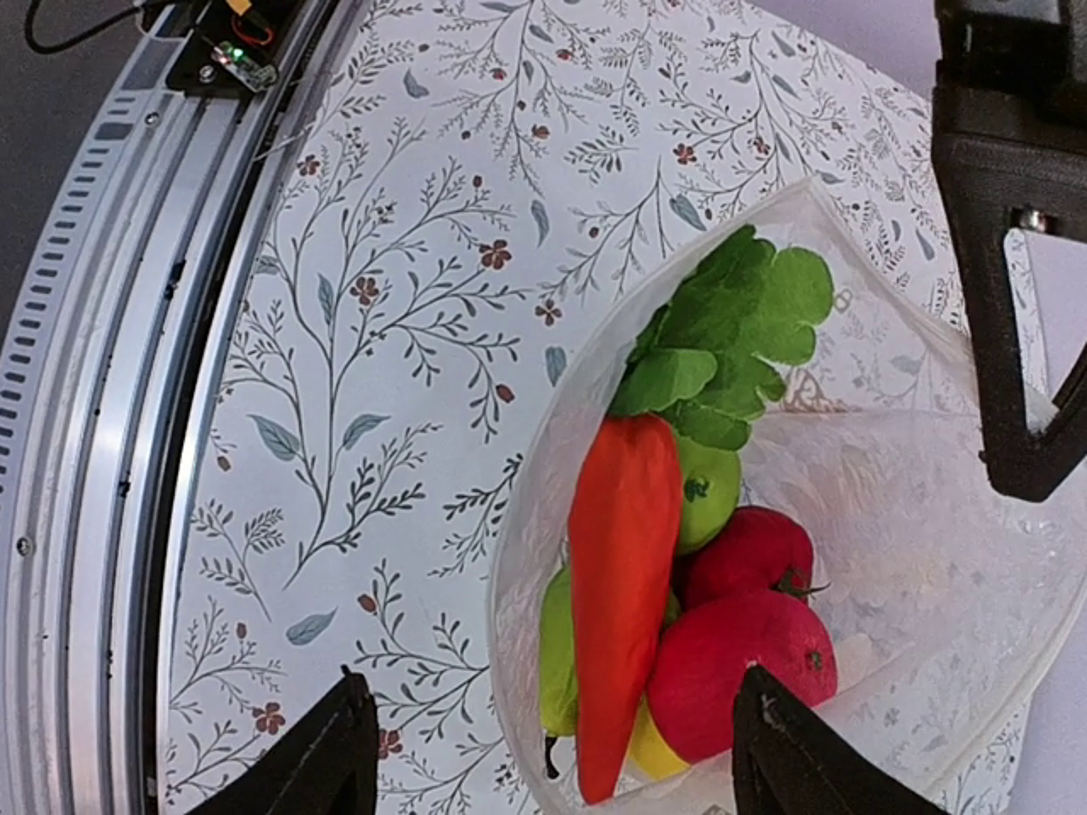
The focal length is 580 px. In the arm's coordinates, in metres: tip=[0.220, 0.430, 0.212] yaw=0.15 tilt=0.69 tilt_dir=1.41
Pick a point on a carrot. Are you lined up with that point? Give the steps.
Carrot: pixel (625, 578)
Where the gripper would land if lowered straight down: (456, 586)
Error right in the picture ≈ 0.047 m
Error up in the picture ≈ 0.013 m
Picture right, in the arm's axes = (cos(yaw), sin(yaw)) = (cos(0.15), sin(0.15)) = (0.989, 0.149)
Picture up, in the arm's axes = (-sin(yaw), cos(yaw)) = (-0.149, 0.989)
Move = error right × picture right + error up × picture up = 0.047 × (0.989, 0.149) + 0.013 × (-0.149, 0.989) = (0.045, 0.020) m
Target = tip + move = (0.220, 0.430) + (0.045, 0.020) = (0.265, 0.450) m
Length of the move = √(0.045² + 0.020²) = 0.049 m
Lined up (within 0.02 m)? 0.049 ≥ 0.02, so no
